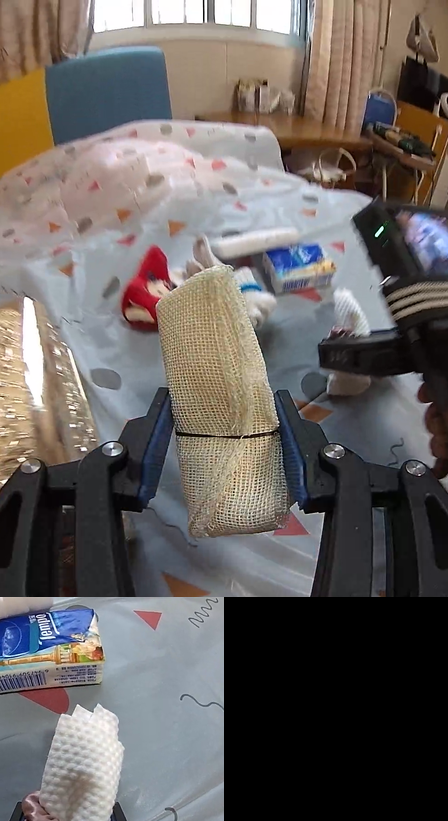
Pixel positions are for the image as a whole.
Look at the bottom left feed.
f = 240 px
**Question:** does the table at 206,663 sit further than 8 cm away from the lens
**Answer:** Yes.

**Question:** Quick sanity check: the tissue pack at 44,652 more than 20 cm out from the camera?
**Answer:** No.

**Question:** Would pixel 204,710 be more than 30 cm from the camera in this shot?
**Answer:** No.

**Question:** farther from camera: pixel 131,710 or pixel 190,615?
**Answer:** pixel 190,615

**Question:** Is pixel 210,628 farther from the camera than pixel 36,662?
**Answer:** Yes.

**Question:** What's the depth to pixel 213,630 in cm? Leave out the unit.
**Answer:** 20.7

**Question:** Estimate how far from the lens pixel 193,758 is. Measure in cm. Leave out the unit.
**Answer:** 14.1

